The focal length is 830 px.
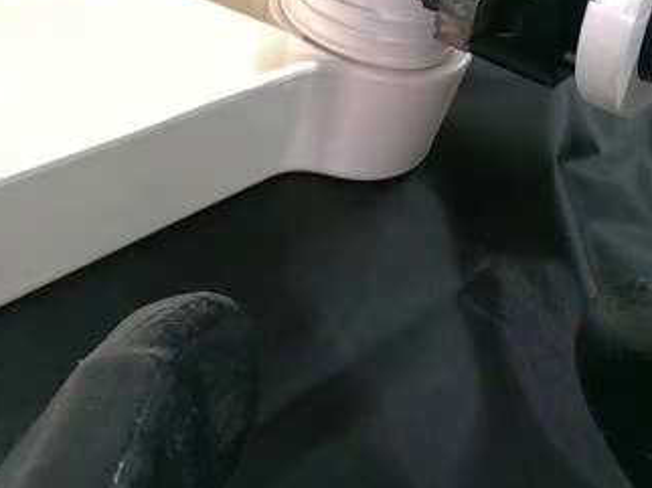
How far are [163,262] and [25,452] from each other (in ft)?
0.376

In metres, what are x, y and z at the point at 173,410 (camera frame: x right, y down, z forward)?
(-0.013, 0.015, 0.072)

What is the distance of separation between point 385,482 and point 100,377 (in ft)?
0.312

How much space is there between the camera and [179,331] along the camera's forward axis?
0.277ft

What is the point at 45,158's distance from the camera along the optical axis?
0.140m

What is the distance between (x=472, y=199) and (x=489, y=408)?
0.070 meters

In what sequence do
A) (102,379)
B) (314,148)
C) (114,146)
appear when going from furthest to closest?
(314,148) → (114,146) → (102,379)

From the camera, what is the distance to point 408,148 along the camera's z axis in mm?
215

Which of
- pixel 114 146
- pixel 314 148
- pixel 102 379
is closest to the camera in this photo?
pixel 102 379

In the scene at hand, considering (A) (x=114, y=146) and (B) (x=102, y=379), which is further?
(A) (x=114, y=146)

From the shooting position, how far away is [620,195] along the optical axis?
9.64 inches

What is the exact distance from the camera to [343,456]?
0.158m

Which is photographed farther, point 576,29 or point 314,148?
point 314,148

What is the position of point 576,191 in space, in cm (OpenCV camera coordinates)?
(7.3, -1.5, 24.0)

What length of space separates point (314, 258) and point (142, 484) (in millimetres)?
134

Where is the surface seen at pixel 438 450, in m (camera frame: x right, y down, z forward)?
(0.023, 0.042, 0.165)

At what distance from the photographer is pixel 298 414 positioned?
6.42 inches

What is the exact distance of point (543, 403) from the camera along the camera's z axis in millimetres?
180

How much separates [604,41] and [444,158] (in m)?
0.098

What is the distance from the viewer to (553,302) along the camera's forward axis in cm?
20.4

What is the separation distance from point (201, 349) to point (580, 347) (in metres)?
0.046

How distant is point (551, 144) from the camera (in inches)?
9.96

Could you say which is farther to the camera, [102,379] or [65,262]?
[65,262]
